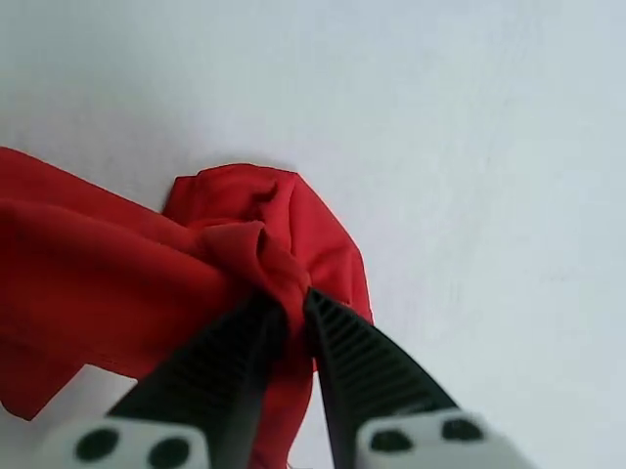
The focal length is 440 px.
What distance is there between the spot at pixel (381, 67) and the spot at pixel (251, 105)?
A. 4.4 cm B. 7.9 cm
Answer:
B
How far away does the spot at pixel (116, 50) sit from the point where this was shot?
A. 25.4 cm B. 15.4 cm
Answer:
A
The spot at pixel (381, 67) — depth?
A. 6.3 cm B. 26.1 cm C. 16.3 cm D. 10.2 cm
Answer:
B
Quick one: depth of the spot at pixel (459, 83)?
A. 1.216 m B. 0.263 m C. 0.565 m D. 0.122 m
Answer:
B
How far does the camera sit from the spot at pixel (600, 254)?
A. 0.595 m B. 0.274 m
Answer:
B
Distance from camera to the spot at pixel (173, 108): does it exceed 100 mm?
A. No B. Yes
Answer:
B
